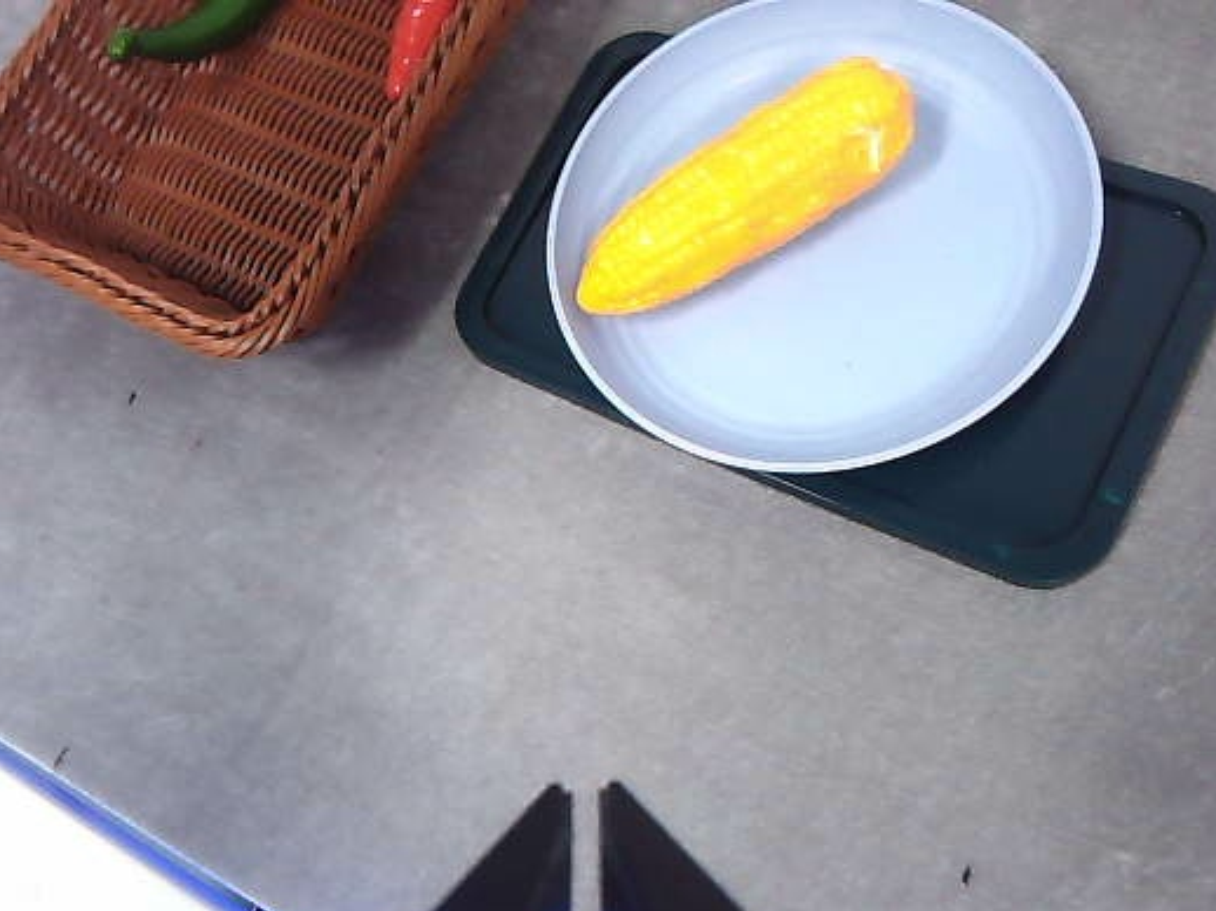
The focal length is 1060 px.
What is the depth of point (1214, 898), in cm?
32.8
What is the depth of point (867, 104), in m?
0.375
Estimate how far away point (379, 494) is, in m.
0.432
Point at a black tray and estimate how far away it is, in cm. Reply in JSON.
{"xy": [1027, 491], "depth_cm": 37.2}
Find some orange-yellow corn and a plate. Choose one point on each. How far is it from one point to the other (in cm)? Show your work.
Orange-yellow corn: at (829, 139), depth ≈ 37.6 cm
Plate: at (855, 346), depth ≈ 39.9 cm
Gap in the image plane ≈ 7.0 cm
Depth gap = 39.9 - 37.6 = 2.3 cm
Straight-line distance = √(gap in the image plane² + depth gap²) = √(7.0² + 2.3²) = 7.4 cm
